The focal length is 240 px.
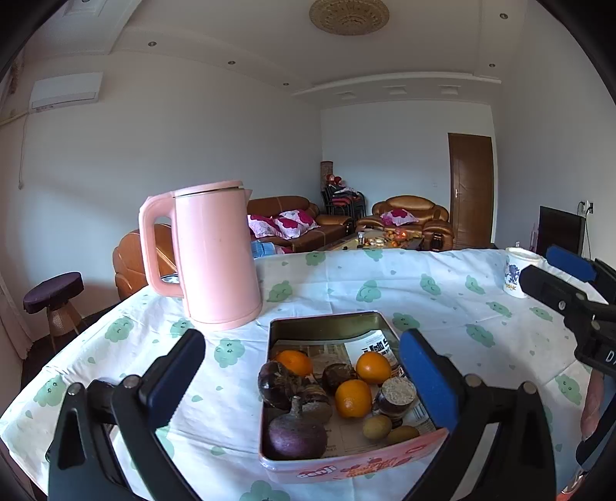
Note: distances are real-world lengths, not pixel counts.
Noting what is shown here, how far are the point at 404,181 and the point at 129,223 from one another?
427.9 centimetres

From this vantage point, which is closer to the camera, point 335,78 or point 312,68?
point 312,68

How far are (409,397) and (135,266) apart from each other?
1637mm

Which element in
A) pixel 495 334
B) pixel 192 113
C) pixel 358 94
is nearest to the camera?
pixel 495 334

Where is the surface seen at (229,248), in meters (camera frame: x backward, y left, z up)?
(-0.346, 0.109, 0.023)

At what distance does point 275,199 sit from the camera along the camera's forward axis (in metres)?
3.28

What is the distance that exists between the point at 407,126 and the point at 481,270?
4290 millimetres

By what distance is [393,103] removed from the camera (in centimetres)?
350.4

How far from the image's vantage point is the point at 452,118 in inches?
118.52

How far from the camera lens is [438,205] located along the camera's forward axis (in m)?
3.41

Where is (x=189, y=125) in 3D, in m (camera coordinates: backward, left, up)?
(-2.181, 1.309, 1.620)

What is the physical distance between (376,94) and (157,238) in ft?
14.02

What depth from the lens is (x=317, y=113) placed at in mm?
4279

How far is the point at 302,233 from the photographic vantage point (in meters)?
2.93

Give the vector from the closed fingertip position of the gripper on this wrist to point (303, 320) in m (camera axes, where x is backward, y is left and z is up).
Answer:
(-0.175, -0.003, -0.040)

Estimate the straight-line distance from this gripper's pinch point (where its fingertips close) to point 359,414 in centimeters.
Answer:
12.2

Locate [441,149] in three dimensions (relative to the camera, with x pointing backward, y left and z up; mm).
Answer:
(-3341, -2528, 2057)

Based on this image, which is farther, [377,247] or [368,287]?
[377,247]

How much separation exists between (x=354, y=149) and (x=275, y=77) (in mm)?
2105

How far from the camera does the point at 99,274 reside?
5.280 ft

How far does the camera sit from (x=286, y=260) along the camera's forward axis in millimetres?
513

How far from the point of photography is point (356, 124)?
158.55 inches

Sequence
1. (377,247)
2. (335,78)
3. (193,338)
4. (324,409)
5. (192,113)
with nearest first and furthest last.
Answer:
1. (193,338)
2. (324,409)
3. (377,247)
4. (192,113)
5. (335,78)

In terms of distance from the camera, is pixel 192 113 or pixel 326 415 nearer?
pixel 326 415

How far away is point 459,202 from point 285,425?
4.53m

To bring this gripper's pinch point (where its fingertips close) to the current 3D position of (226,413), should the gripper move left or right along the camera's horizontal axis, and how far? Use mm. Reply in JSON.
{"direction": "left", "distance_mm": 77}

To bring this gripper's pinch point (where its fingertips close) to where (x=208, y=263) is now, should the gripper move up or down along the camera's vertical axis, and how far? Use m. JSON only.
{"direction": "up", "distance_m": 0.036}
